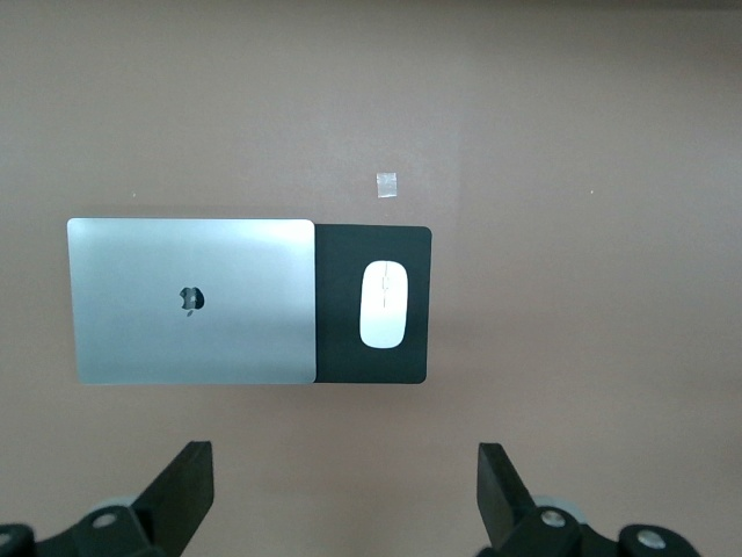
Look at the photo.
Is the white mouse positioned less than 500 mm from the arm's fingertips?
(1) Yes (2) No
(1)
